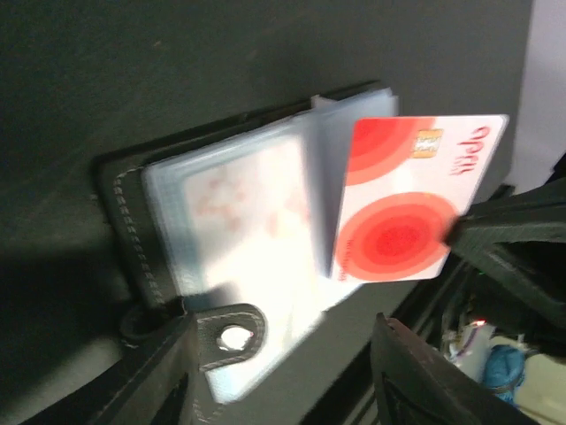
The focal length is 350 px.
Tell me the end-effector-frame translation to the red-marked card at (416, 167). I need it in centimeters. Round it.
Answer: It's 5 centimeters to the right, 3 centimeters up and 5 centimeters forward.
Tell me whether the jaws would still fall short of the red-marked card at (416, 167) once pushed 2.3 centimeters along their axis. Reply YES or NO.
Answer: YES
